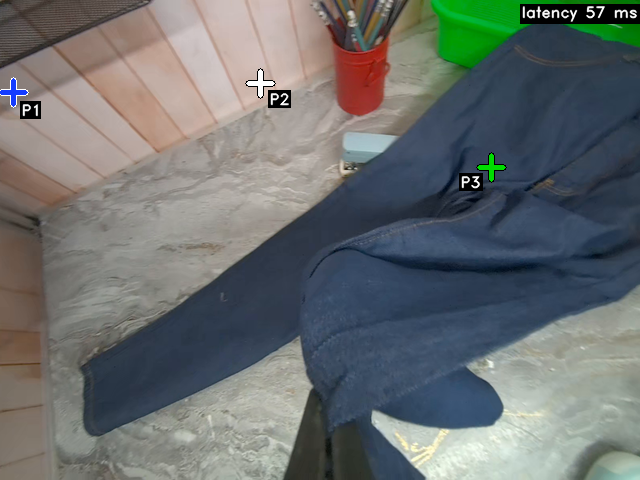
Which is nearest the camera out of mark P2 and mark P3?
mark P3
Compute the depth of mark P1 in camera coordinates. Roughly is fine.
409 mm
